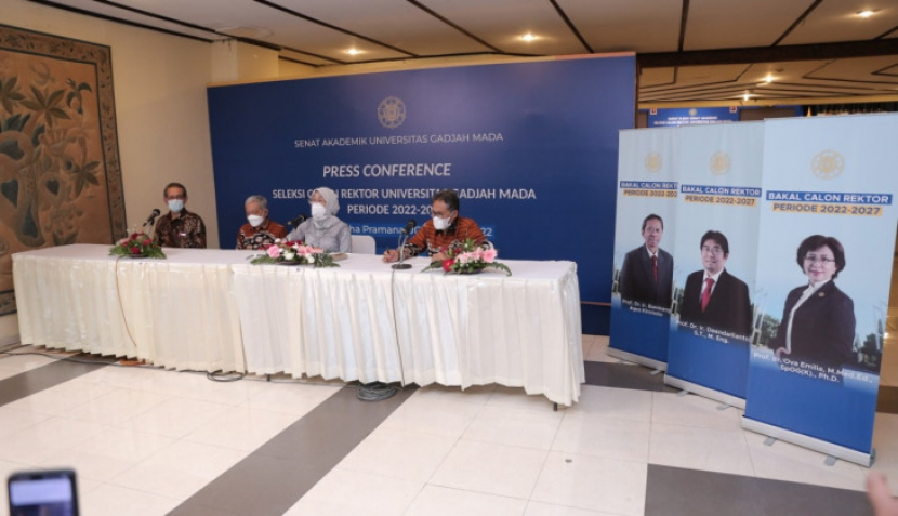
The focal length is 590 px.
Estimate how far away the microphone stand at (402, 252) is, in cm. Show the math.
Edge pixels: (404, 229), (407, 269)
Actual span ≈ 26.8 cm
Apparent span = √((407 − 404)² + (269 − 229)²) = 40 px
Depth = focal length × actual span ÷ apparent span = 590 × 26.8 ÷ 40 = 395.3 cm
